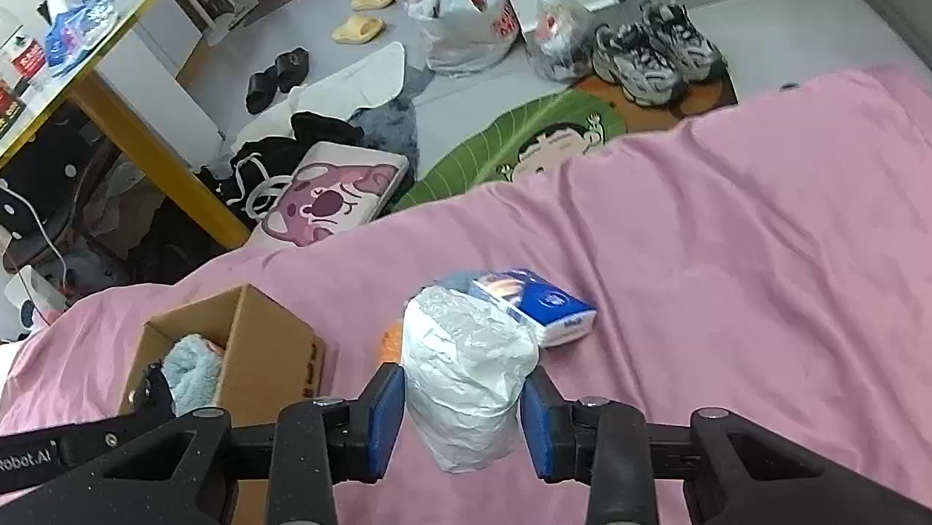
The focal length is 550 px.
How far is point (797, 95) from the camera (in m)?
0.379
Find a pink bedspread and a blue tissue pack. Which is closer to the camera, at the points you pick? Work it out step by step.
Pink bedspread: at (817, 261), depth ≈ 29.8 cm
Blue tissue pack: at (555, 315), depth ≈ 33.1 cm
Compare the depths: 29.8 < 33.1
Answer: pink bedspread
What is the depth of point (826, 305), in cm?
27.7
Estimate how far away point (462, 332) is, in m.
0.135
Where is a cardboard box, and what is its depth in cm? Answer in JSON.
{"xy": [272, 364], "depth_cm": 37.3}
